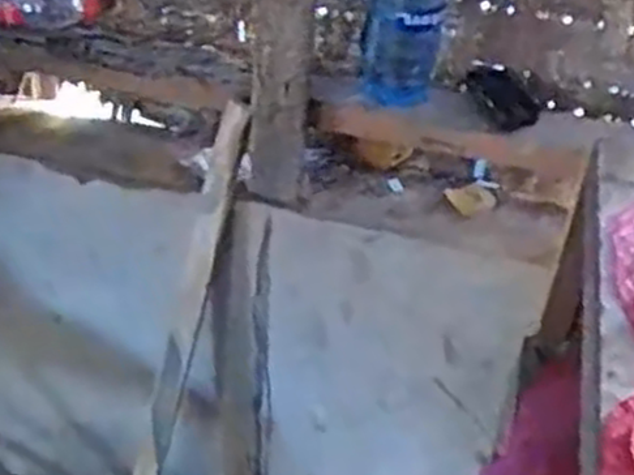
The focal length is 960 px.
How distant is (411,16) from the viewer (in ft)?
3.514

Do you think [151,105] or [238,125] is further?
[151,105]

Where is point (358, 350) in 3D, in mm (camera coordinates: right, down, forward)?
(52, 143, 1231)

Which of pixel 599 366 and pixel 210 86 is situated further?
pixel 210 86

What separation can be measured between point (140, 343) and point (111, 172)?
24.3 centimetres

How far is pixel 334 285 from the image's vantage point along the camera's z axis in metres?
1.173

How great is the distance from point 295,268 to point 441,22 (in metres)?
0.335

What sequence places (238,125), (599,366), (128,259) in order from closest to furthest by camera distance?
(599,366) < (238,125) < (128,259)

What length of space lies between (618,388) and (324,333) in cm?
62.5

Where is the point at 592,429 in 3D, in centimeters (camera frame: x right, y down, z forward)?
(16.7, 11.6, 59.7)

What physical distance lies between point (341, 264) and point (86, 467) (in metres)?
0.600

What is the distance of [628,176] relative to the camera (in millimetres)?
812

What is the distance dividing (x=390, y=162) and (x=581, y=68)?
0.815ft

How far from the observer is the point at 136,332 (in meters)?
1.269

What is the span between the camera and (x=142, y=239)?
3.934ft

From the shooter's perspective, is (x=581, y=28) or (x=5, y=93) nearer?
(x=581, y=28)

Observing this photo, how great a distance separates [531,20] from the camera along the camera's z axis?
1116mm

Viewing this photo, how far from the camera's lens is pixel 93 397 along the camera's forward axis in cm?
135.4

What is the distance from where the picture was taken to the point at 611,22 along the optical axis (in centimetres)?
109.8

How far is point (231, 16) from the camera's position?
116.1 cm

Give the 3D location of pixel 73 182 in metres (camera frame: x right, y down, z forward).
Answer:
(-0.304, -0.069, 1.193)

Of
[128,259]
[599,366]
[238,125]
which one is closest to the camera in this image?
[599,366]

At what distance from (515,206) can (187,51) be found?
0.448m
